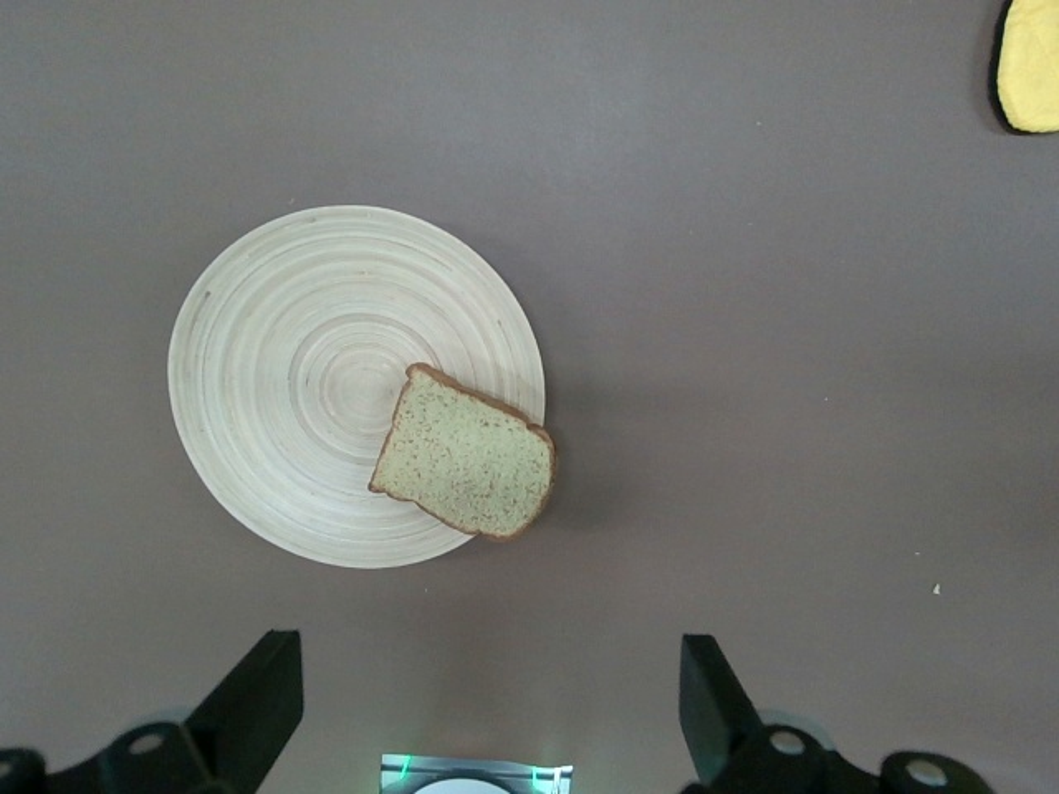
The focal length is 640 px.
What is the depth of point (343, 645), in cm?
61.0
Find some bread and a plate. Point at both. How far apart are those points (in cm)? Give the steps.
Bread: at (465, 455), depth: about 51.4 cm
Plate: at (300, 331), depth: about 52.1 cm
Difference across the image: about 16.9 cm
Depth difference = 52.1 - 51.4 = 0.7 cm
Total distance = sqrt(difference across the image^2 + depth difference^2) = sqrt(16.9^2 + 0.7^2) = 16.9 cm
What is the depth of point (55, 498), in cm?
56.7
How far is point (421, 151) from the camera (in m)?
0.499
